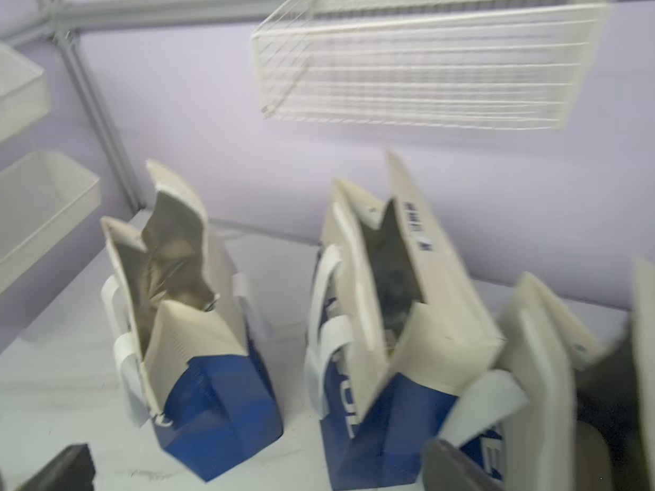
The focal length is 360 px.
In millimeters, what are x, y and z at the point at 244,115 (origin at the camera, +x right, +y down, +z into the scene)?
(-145, -206, 597)

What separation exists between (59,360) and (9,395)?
0.083 metres

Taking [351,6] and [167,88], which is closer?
[351,6]

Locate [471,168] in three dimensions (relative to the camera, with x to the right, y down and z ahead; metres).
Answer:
(0.189, -0.098, 0.547)

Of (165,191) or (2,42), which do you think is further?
(2,42)

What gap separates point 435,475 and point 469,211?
531mm

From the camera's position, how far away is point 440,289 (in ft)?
0.884

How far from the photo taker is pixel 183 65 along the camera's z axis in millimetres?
571

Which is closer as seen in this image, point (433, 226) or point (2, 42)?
point (433, 226)

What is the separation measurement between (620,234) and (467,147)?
0.216m

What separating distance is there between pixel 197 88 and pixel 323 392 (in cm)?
50.5

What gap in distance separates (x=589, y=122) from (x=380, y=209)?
0.295 m

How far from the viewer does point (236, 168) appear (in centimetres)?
66.9

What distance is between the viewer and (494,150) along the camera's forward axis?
0.525 m

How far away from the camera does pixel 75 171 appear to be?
21.51 inches

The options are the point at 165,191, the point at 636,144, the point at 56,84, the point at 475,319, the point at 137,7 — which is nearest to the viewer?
the point at 475,319

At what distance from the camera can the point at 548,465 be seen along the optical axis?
0.198 meters

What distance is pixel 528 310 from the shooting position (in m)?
0.258

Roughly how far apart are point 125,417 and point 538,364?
1.614 feet

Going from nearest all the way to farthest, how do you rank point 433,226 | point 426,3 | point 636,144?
point 433,226 < point 426,3 < point 636,144

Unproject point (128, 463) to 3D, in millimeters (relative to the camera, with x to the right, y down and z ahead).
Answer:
(-260, 268, 415)

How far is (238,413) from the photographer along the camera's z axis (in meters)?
0.366

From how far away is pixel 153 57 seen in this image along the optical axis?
0.577 metres
